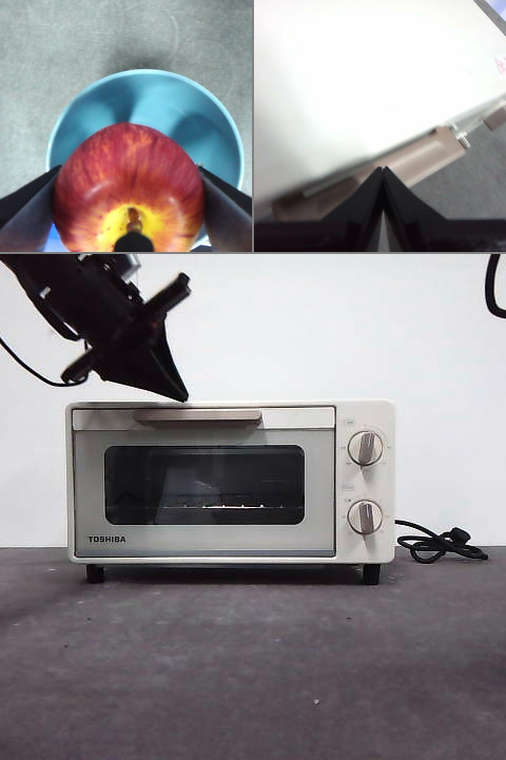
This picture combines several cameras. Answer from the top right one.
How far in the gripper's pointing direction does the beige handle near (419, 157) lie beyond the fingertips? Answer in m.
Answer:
Roughly 0.049 m.
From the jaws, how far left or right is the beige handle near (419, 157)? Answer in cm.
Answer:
Maybe 2.6 cm to the right.
